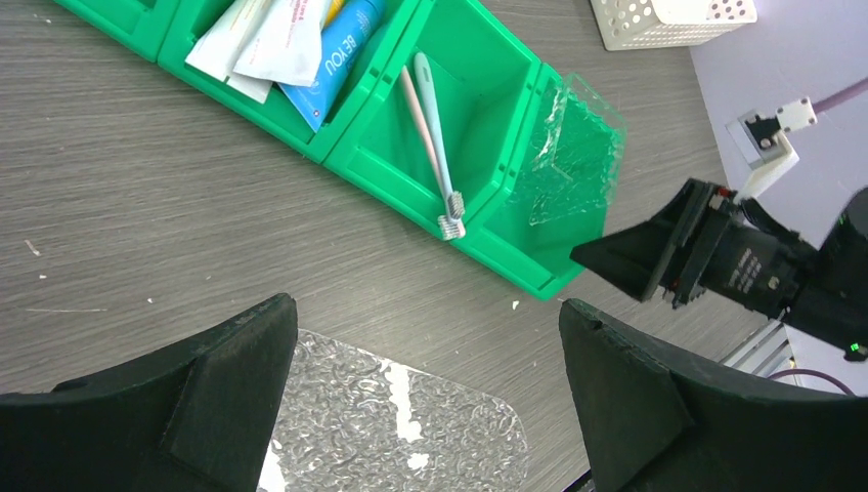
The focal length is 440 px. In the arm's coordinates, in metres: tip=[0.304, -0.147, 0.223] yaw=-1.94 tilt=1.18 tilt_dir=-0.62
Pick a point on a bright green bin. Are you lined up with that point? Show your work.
Bright green bin: at (275, 115)
Where the gripper would land, going straight down: (284, 330)
Error right in the picture ≈ -0.029 m
Error up in the picture ≈ 0.139 m
Picture right, in the arm's axes = (cos(yaw), sin(yaw)) = (cos(-1.94), sin(-1.94)) = (-0.361, -0.933)
Picture up, in the arm's axes = (-sin(yaw), cos(yaw)) = (0.933, -0.361)
Move = error right × picture right + error up × picture up = -0.029 × (-0.361, -0.933) + 0.139 × (0.933, -0.361) = (0.140, -0.023) m
New position = tip + move = (0.304, -0.147) + (0.140, -0.023) = (0.444, -0.170) m
Distance to move = √(0.140² + (-0.023)²) = 0.142 m
Lined up (within 0.02 m)? 0.142 ≥ 0.02, so no
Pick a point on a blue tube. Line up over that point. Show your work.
Blue tube: at (353, 25)
Where the gripper would land, going straight down: (284, 330)
Error right in the picture ≈ 0.018 m
Error up in the picture ≈ 0.222 m
Picture right, in the arm's axes = (cos(yaw), sin(yaw)) = (cos(-1.94), sin(-1.94)) = (-0.361, -0.933)
Picture up, in the arm's axes = (-sin(yaw), cos(yaw)) = (0.933, -0.361)
Move = error right × picture right + error up × picture up = 0.018 × (-0.361, -0.933) + 0.222 × (0.933, -0.361) = (0.201, -0.097) m
New position = tip + move = (0.304, -0.147) + (0.201, -0.097) = (0.505, -0.244) m
Distance to move = √(0.201² + (-0.097)²) = 0.223 m
Lined up before the move (within 0.02 m)? 0.223 ≥ 0.02, so no
